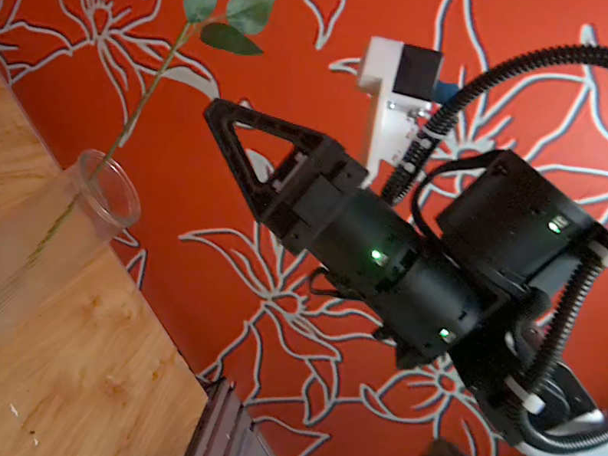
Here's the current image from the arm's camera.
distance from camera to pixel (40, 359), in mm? 490 millimetres.
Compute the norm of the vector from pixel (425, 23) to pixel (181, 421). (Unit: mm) 560 millimetres.
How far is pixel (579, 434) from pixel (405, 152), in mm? 201 millimetres.
